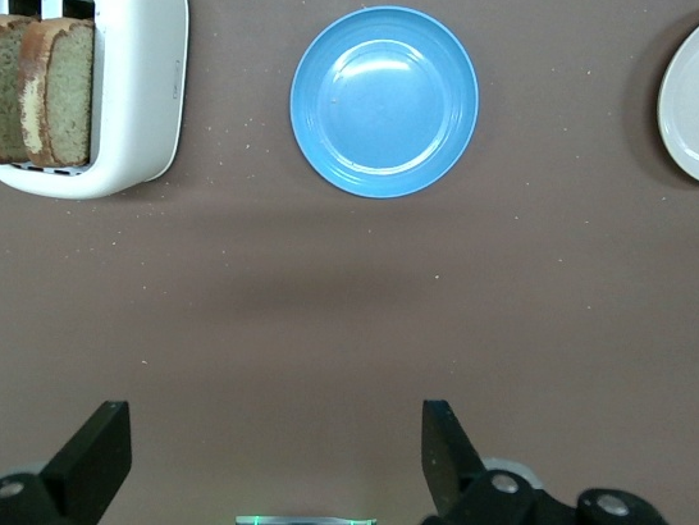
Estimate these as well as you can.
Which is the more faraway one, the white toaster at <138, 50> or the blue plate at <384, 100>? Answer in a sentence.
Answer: In this photo, of the white toaster at <138, 50> and the blue plate at <384, 100>, the more distant one is the blue plate.
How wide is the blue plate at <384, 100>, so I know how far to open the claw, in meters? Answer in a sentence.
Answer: Edge to edge, the blue plate at <384, 100> spans 0.198 meters.
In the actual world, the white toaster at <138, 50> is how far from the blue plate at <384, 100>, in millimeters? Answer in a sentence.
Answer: The white toaster at <138, 50> and the blue plate at <384, 100> sit about 261 millimeters from each other.
